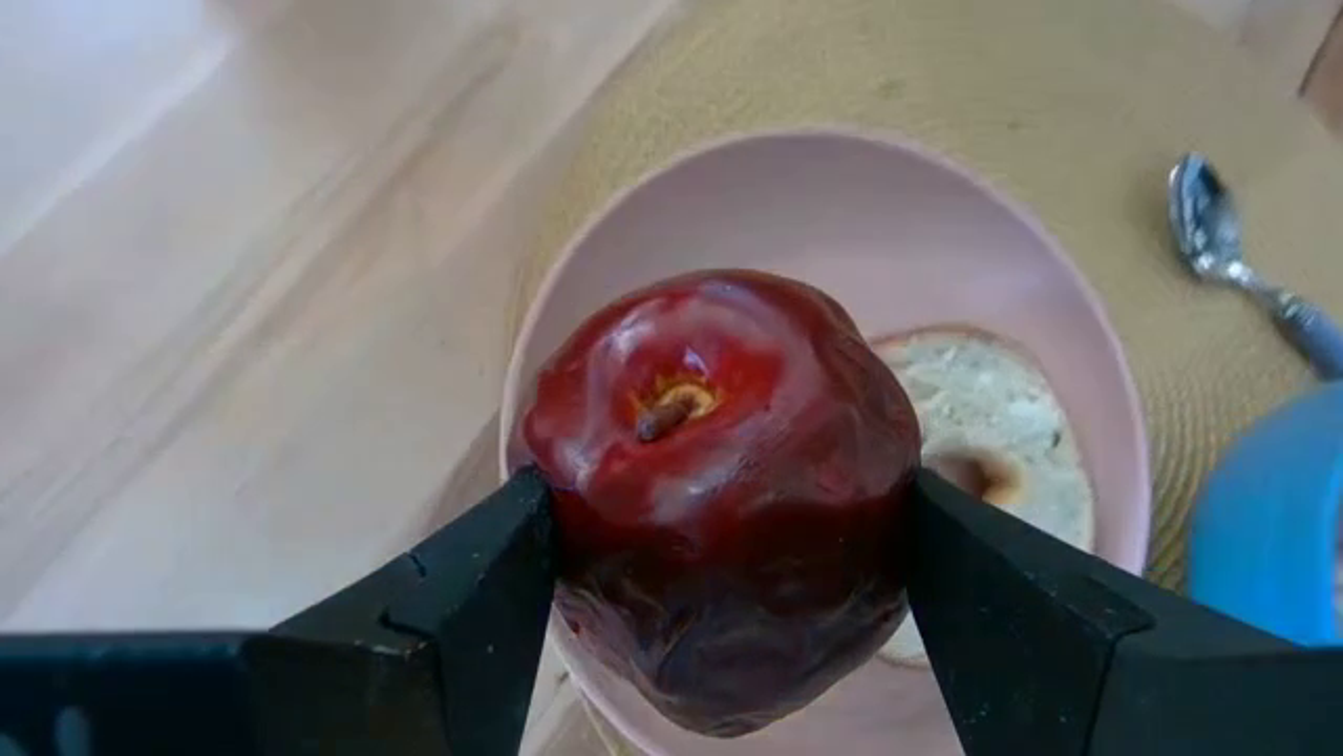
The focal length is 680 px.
If the metal spoon at pixel 1205,221 were spun around to face directly toward the red apple at pixel 716,431, which side of the picture would it be facing, left or right?
=> left
Which way should the camera pan to bring the pale bluish handle at pixel 1308,326 to the middle of the frame: left or right?
=> right
After the wrist spins the camera half a turn around its viewing axis, where would the pale bluish handle at pixel 1308,326 be relative to the red apple at pixel 716,431: left or right?
=> left
A time-of-flight sensor at the camera times light round trips. Which gives the longer round trip: the metal spoon at pixel 1205,221 or the red apple at pixel 716,431?
=> the metal spoon
If the robot turned its wrist camera as little as possible so that the metal spoon at pixel 1205,221 just slipped out of view, would it turn right or left?
=> left
